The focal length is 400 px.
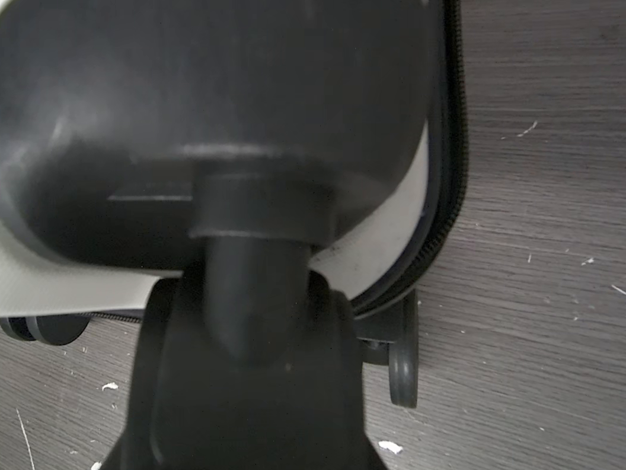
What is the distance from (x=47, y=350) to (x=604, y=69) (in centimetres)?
44.6

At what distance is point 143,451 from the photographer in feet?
0.203

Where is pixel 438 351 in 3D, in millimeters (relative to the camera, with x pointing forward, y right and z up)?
(255, 70, -62)

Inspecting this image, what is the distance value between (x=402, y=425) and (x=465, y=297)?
0.264 feet

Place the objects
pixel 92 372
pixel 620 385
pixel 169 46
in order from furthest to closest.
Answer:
pixel 92 372 → pixel 620 385 → pixel 169 46

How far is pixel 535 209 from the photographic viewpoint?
0.799 ft

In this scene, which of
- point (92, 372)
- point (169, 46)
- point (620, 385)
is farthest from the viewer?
point (92, 372)

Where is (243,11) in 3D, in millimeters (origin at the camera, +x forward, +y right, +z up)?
(47, -9, 26)

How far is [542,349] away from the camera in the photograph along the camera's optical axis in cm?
24.3

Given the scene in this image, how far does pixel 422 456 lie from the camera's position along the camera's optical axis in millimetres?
256

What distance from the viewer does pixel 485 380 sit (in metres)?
0.249

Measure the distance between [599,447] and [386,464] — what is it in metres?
0.211

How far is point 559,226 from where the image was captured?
9.49 inches

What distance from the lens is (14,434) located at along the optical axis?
34.4 cm

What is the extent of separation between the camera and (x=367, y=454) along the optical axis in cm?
7.8

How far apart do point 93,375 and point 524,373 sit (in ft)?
1.014

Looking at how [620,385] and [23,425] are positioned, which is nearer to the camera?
[620,385]

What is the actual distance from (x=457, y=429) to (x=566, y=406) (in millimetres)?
55

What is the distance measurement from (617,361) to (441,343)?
8.0 cm

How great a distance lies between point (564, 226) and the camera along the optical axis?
0.788ft

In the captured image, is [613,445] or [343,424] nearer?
[343,424]

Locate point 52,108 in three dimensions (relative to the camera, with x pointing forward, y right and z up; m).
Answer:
(0.048, -0.036, 0.016)
